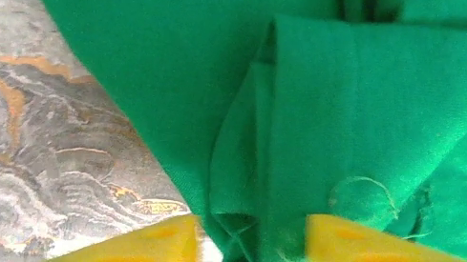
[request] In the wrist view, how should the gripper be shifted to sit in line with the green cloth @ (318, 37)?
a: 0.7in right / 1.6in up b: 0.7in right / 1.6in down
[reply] a
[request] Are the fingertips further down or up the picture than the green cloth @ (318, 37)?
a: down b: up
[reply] a
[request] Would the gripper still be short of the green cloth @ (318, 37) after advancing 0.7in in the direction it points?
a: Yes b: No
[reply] a
